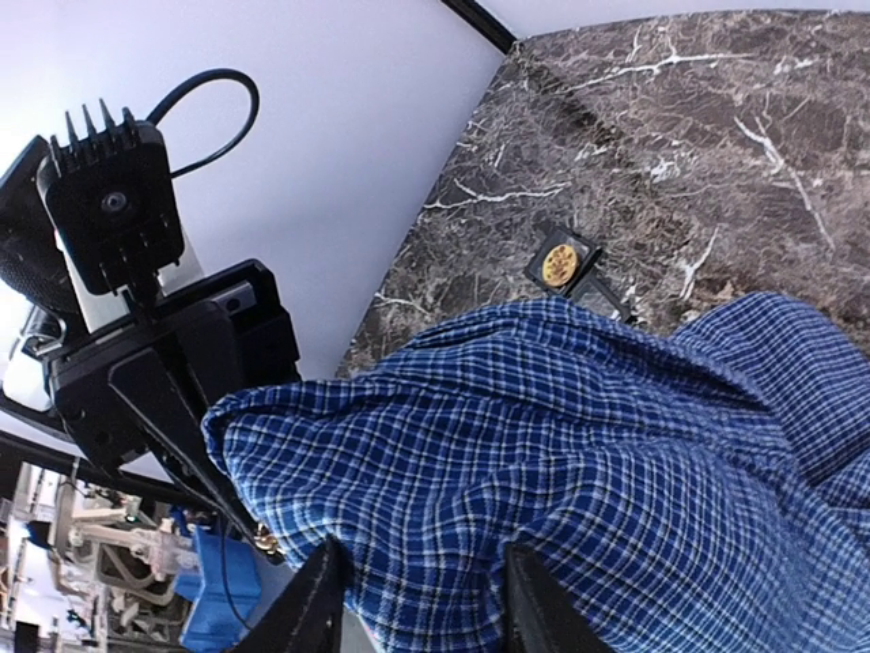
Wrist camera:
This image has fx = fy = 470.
If we only count the gripper's forward direction, how far is the cloth near (437, 456) from the fingertips?
[A] 0.4 cm
[B] 1.2 cm
[C] 2.2 cm
[D] 0.7 cm
C
how much sideways and how much vertical for the gripper to target the cloth near (437, 456)
right by 0.3 cm; up by 1.3 cm
